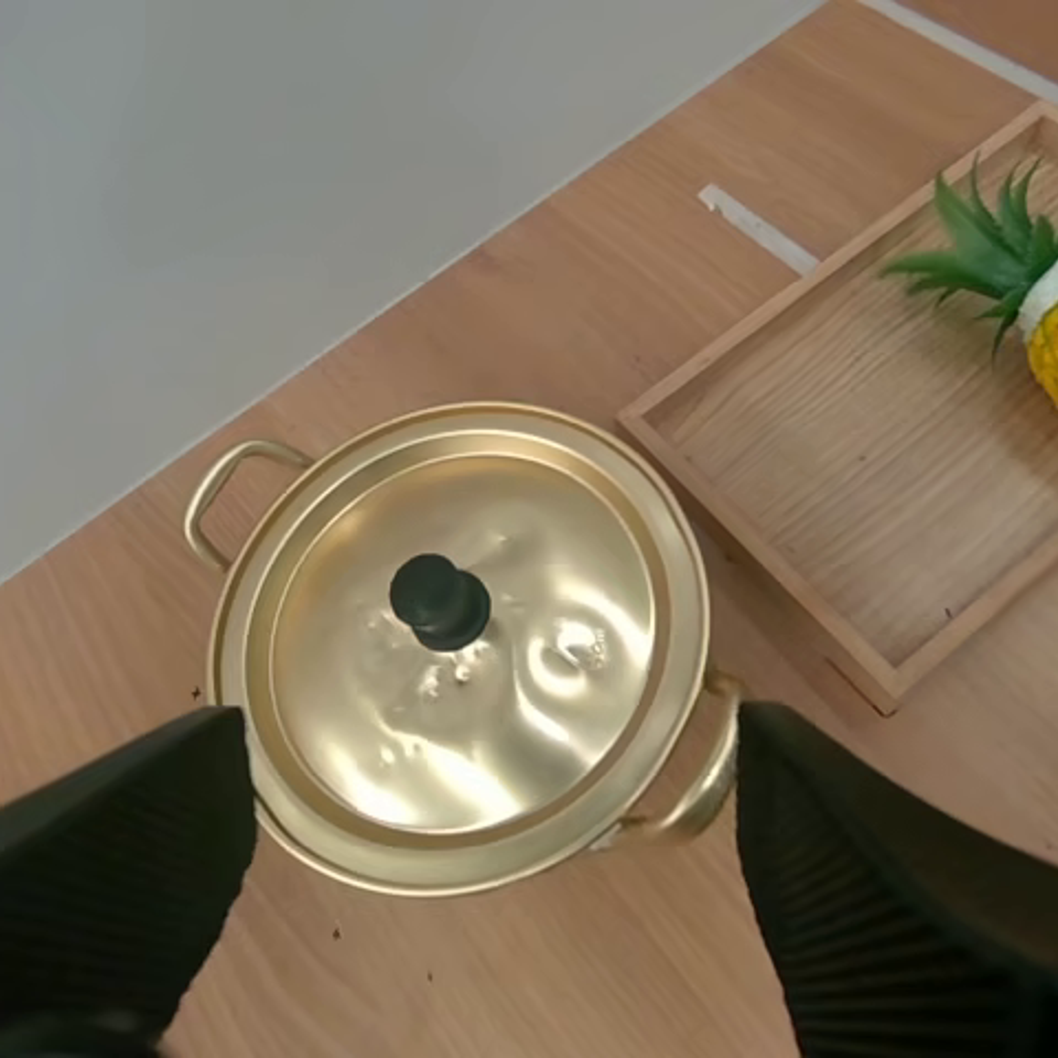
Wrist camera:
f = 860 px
Q: Please work out how wide the pot is. Answer in inches.
A: 6.6 inches
Q: Measure the straight-line distance from the black knob at column 441, row 598 to the pot at column 461, row 640. Answer in inches.
A: 0.9 inches
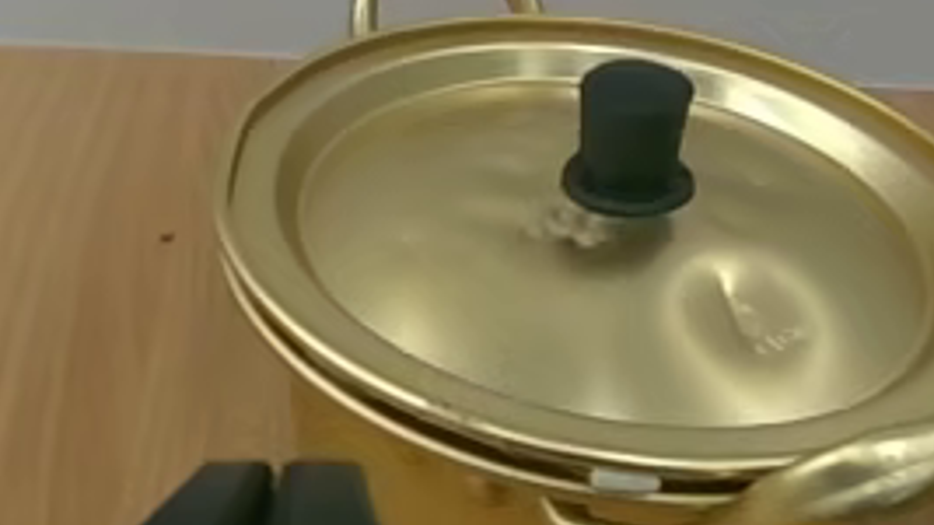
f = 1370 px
Q: Please work out how wide the black knob is. Answer in inches.
A: 0.8 inches
